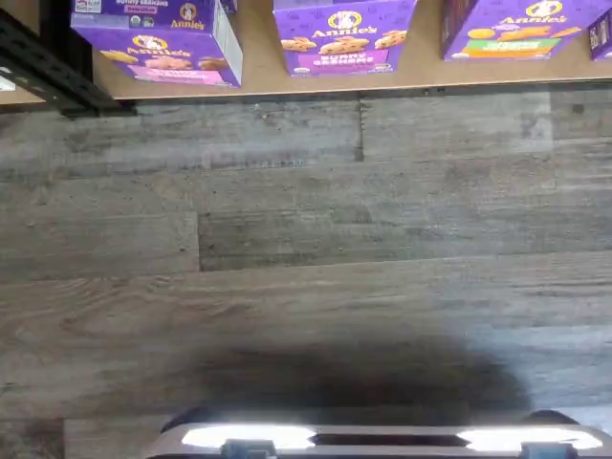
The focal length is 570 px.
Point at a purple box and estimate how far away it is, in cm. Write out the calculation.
Location: (330, 37)
Opposite edges: (280, 38), (405, 38)
Apparent size = 405 - 280 = 125 px
Actual size ≈ 13.8 cm
Distance from the camera = focal length × actual size / apparent size = 570 × 13.8 / 125 = 62.9 cm
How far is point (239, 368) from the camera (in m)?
0.809
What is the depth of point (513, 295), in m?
0.800
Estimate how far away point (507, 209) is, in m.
0.806
